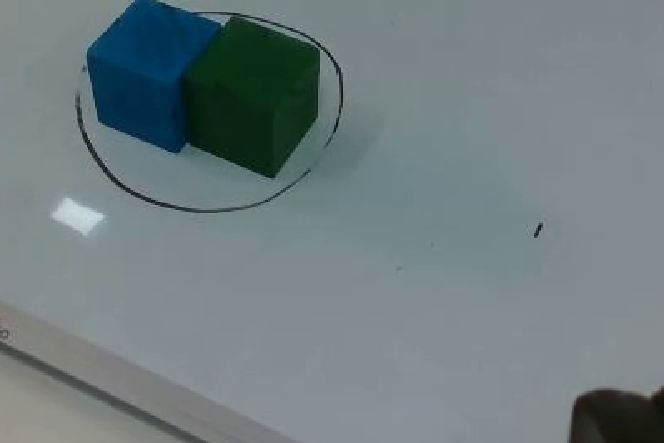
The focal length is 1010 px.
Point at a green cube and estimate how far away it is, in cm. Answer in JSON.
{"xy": [255, 100], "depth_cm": 46.8}
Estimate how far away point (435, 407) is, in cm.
41.9
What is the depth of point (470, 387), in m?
0.426
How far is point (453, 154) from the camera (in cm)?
51.2
